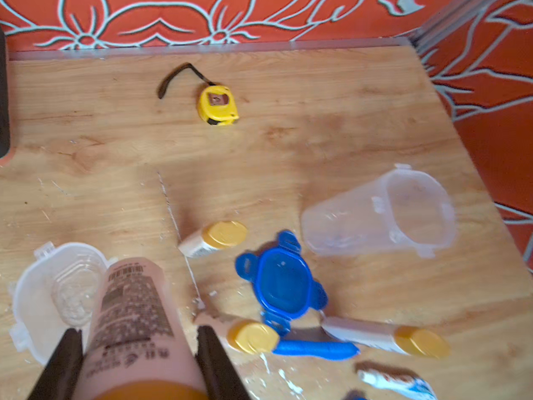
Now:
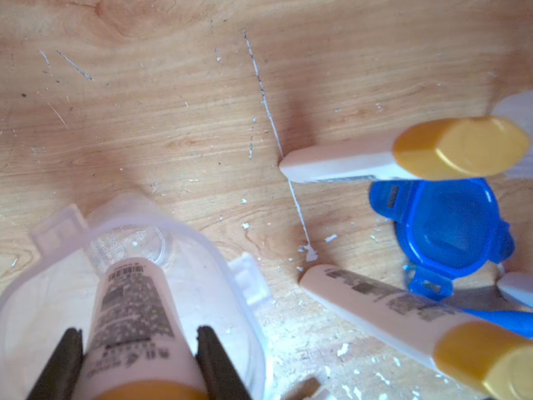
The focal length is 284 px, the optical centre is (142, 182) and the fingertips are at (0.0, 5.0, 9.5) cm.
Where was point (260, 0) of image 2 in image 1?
[165, 153]
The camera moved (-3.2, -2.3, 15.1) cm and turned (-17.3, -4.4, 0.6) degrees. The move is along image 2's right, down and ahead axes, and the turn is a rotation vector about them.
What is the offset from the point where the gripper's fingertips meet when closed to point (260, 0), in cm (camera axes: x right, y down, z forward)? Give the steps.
Match in image 1: (165, 153)
Lens distortion: small
Corrected for the turn = (165, 153) rotated by (17.3, 4.4, -0.6) degrees = (189, 59)
Disparity in x = 189 − 260 = -71 px
Pixels from centre = 189 − 142 = 47 px
Depth = (focal length × move right − pixels from centre × move ahead) / disparity = (284 × (-3.2) − 47 × 15.1) / (-71) = (-908.8 − 709.7) / (-71) = -1618.5 / (-71) = 22.8 cm
Right of the camera ≈ 9.5 cm
Down from the camera ≈ -13.7 cm
Offset = (right, down, depth) − fingertips = (9.5, -13.7, 22.8) − (0.0, 5.0, 9.5) = (9.5, -18.7, 13.3) cm
Would the fingertips close on that exact spot? no
